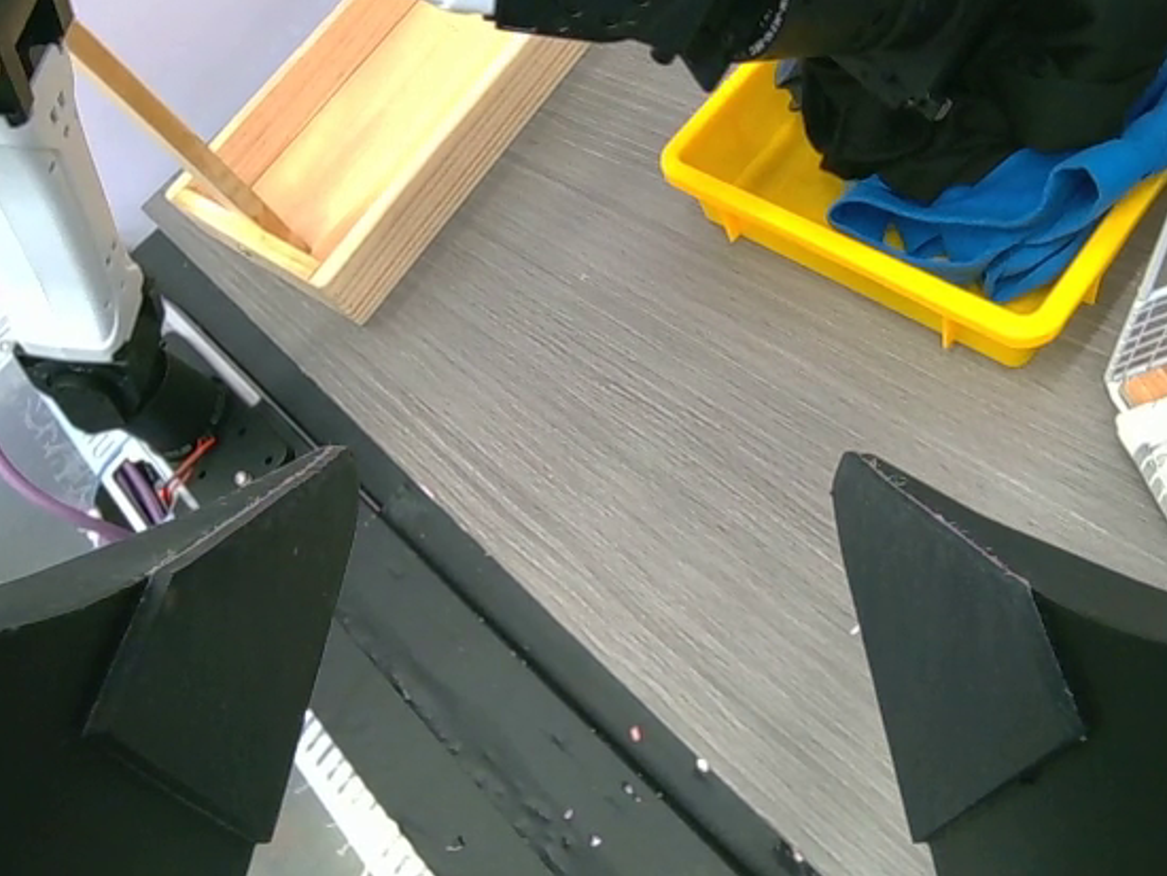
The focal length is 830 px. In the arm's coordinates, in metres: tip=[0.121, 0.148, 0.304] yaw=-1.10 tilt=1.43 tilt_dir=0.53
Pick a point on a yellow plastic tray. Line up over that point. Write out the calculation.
Yellow plastic tray: pixel (741, 155)
Where the gripper would land: (818, 714)
Offset right in the image ≈ -0.005 m
Offset up in the image ≈ 0.341 m
Image right, in the arm's axes = (cos(yaw), sin(yaw)) = (cos(-1.10), sin(-1.10)) = (0.454, -0.891)
Image up, in the arm's axes = (-sin(yaw), cos(yaw)) = (0.891, 0.454)
Move = offset right · image right + offset up · image up = -0.005 · (0.454, -0.891) + 0.341 · (0.891, 0.454) = (0.302, 0.159) m
New position = tip + move = (0.121, 0.148) + (0.302, 0.159) = (0.423, 0.307) m
Length of the move = √(0.302² + 0.159²) = 0.341 m
Lined up before moving (within 0.02 m)? 0.341 ≥ 0.02, so no
